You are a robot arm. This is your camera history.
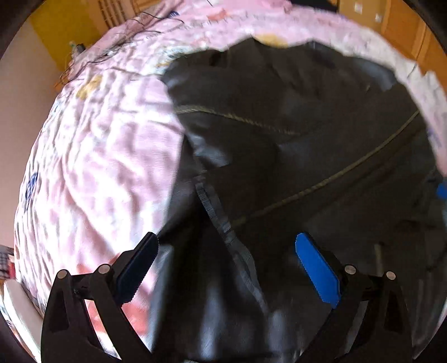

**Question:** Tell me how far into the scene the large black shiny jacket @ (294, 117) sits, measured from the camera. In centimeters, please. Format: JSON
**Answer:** {"value_cm": 21.7}

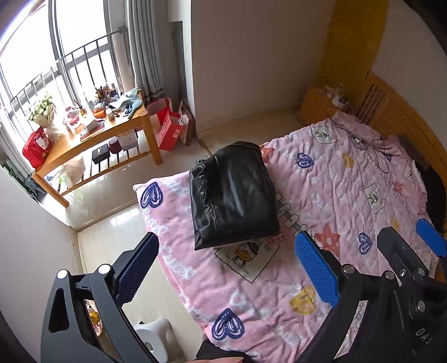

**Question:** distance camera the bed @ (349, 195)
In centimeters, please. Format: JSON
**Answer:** {"value_cm": 75.1}

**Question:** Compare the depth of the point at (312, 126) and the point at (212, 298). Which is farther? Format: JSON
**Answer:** {"value": "point at (312, 126)"}

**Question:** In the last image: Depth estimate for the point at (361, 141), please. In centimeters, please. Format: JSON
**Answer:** {"value_cm": 102.1}

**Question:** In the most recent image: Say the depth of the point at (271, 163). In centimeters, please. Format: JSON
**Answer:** {"value_cm": 83.1}

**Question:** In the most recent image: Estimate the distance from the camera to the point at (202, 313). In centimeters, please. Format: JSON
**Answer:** {"value_cm": 44.5}

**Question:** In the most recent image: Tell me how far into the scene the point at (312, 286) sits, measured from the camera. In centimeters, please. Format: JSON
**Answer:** {"value_cm": 50.6}

